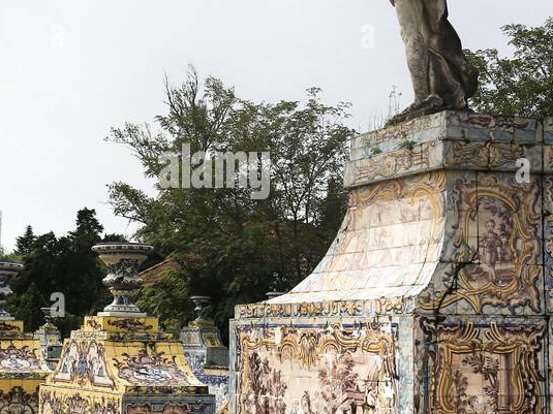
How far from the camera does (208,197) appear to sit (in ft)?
104

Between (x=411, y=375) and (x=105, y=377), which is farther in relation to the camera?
(x=105, y=377)

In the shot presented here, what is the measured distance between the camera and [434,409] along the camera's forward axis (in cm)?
570

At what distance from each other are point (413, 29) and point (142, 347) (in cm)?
399

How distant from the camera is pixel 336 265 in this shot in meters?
6.98

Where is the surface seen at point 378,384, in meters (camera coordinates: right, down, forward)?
(0.52, 0.92, 5.89)

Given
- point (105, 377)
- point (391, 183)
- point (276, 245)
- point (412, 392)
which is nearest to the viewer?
point (412, 392)

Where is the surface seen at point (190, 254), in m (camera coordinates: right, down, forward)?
(-2.30, 1.27, 30.41)

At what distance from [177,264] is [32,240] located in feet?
72.2

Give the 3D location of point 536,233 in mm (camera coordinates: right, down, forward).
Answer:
(1387, 144, 6163)

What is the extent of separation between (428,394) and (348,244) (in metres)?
1.53

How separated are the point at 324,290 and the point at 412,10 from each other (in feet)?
5.78

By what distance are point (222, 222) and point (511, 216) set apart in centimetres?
2469

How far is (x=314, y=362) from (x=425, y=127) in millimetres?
1457

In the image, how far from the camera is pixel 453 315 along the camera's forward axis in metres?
5.84

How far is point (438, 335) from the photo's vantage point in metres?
5.78

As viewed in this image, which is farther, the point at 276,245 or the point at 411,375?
the point at 276,245

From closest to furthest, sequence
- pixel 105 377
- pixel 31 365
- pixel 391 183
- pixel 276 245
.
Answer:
pixel 391 183 → pixel 105 377 → pixel 31 365 → pixel 276 245

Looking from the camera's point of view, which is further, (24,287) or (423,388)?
(24,287)

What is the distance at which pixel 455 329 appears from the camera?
583 centimetres

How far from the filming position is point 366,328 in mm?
6032

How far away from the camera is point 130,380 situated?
30.1ft

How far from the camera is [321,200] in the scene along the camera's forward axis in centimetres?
3102
